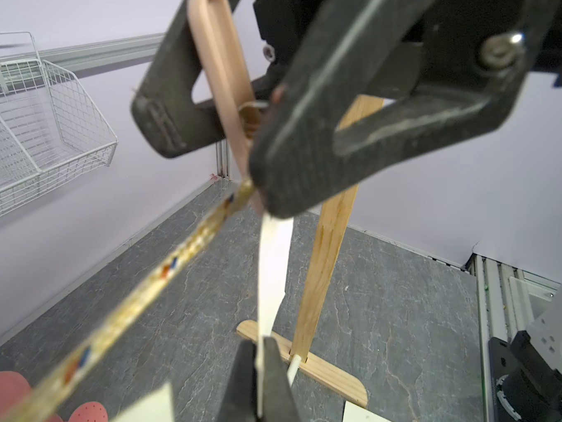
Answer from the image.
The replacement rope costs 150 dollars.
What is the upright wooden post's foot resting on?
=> The wooden foot is resting on the grey floor.
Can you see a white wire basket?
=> Yes, on the left.
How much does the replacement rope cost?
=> The replacement rope costs 150 dollars.
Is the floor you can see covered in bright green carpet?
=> No, the floor is dark grey.
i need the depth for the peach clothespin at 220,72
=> 7.5 cm
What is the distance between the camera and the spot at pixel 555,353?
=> 37.1 cm
